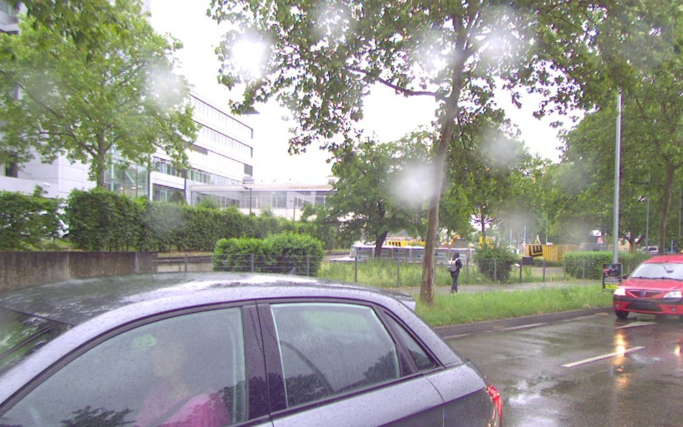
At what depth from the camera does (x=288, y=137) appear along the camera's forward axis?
14086 millimetres

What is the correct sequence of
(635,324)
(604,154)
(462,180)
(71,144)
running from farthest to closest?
1. (71,144)
2. (604,154)
3. (462,180)
4. (635,324)

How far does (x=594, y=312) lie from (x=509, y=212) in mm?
39059

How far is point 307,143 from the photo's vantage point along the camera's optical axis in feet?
47.8

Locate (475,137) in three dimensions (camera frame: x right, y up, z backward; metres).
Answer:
(3.71, 2.02, -15.97)

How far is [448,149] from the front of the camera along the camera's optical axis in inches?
709

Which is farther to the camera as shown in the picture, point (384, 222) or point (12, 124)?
point (384, 222)

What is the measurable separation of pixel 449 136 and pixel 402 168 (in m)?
17.2

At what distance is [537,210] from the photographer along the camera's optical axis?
4966cm

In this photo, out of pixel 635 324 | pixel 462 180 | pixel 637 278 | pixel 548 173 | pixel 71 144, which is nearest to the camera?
pixel 635 324

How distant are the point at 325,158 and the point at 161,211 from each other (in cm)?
865

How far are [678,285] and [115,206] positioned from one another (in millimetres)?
16126

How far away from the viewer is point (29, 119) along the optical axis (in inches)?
1156

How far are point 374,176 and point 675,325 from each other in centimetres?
2253

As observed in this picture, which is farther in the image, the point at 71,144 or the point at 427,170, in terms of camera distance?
the point at 71,144

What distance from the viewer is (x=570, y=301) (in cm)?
1535

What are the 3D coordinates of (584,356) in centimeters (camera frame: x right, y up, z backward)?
(363, -207, -843)

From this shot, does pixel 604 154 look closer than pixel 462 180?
No

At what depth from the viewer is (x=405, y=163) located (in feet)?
114

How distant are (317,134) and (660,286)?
29.4 feet

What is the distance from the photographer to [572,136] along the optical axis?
24987mm

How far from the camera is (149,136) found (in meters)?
28.6

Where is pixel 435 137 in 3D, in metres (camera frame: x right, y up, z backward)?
(2.81, 2.19, -17.25)
